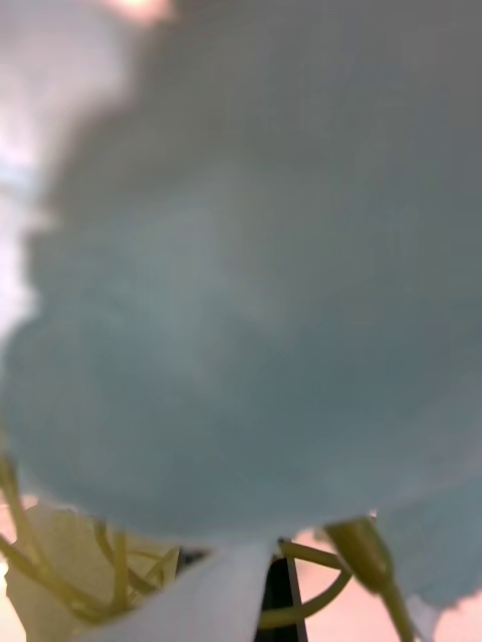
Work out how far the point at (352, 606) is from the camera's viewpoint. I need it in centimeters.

Its depth is about 34.9 centimeters.

